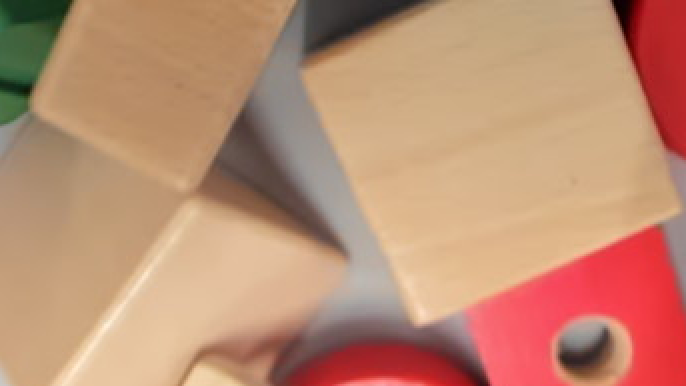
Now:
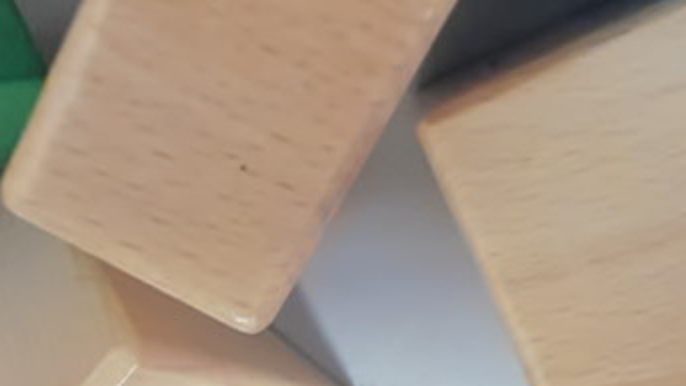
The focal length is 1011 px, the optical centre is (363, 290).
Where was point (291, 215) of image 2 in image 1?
[208, 114]
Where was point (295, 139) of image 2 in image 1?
[209, 68]
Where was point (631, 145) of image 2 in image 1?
[433, 83]
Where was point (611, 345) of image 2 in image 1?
[427, 218]
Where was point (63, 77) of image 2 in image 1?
[70, 30]
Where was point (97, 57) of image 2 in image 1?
[90, 18]
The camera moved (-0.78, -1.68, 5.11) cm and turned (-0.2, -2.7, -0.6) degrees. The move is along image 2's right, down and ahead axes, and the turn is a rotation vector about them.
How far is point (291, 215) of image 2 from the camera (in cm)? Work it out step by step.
In image 1: (208, 114)
Lens distortion: small
Without the rotation = (208, 114) rotated by (0.2, 2.7, 0.6) degrees = (258, 110)
Parallax in y = 110 - 215 = -105 px
Pixels from centre = 110 - 290 = -180 px
Depth = (focal length * move down - pixels from centre * move ahead) / parallax = (1011 * (-1.68) - (-180) * 5.11) / (-105) = (-1698.48 - (-919.8)) / (-105) = -778.68 / (-105) = 7.4 cm
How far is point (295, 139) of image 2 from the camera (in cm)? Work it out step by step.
In image 1: (209, 68)
Lens distortion: small
Without the rotation = (209, 68) rotated by (0.2, 2.7, 0.6) degrees = (260, 64)
Parallax in y = 64 - 139 = -75 px
Pixels from centre = 64 - 290 = -226 px
Depth = (focal length * move down - pixels from centre * move ahead) / parallax = (1011 * (-1.68) - (-226) * 5.11) / (-75) = (-1698.48 - (-1154.86)) / (-75) = -543.62 / (-75) = 7.2 cm
